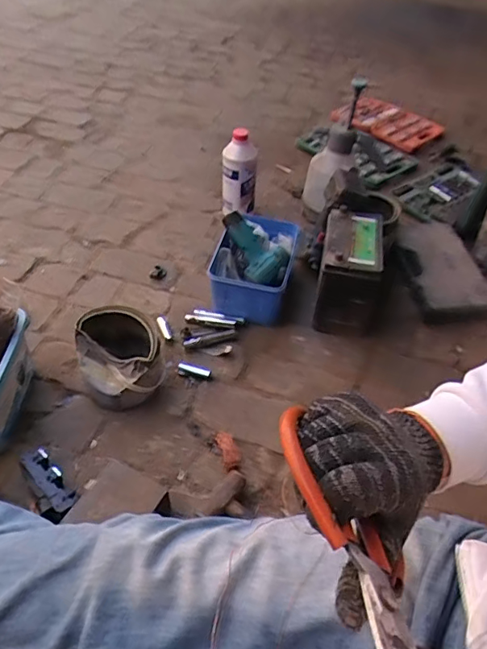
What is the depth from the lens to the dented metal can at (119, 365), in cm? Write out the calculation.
Edge pixels: (119, 306), (119, 410)
Real size across the view: about 20.4 cm
Size in the image = 410 - 306 = 104 px
Focal length: about 490 px
Depth = focal length * real size / size in the image = 490 * 20.4 / 104 = 96.1 cm
